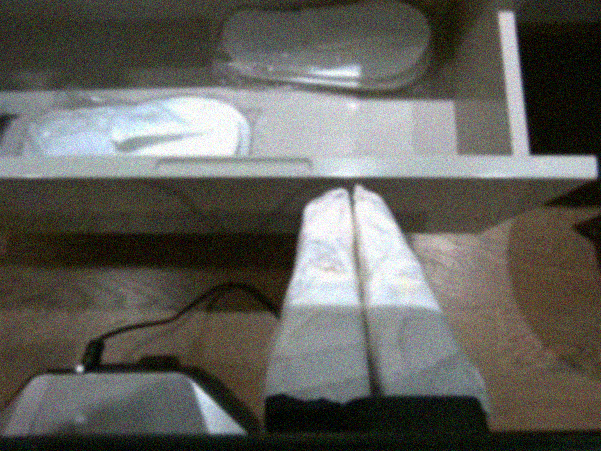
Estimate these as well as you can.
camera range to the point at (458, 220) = 16.8in.
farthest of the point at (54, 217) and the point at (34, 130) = The point at (34, 130).
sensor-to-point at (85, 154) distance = 19.6in.
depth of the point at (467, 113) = 18.8in.
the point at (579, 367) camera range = 31.9in.
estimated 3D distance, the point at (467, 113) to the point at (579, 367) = 26.1in.
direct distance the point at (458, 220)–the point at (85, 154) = 17.5in.
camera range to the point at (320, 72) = 20.4in.
